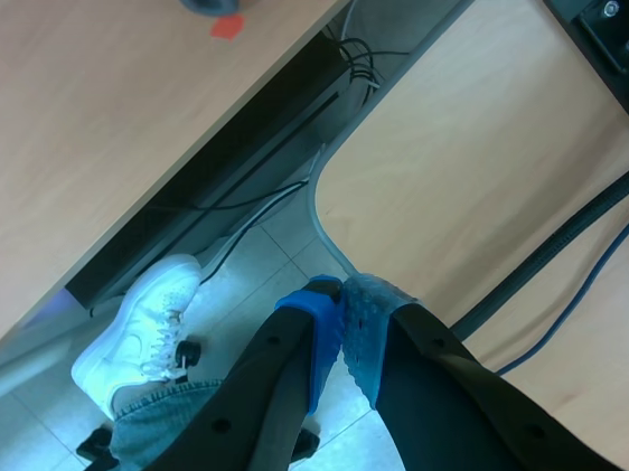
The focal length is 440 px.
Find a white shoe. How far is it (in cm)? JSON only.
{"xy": [134, 351], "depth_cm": 64.4}
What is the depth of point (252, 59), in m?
0.373
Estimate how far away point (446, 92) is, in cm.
34.7
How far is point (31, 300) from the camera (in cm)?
43.6
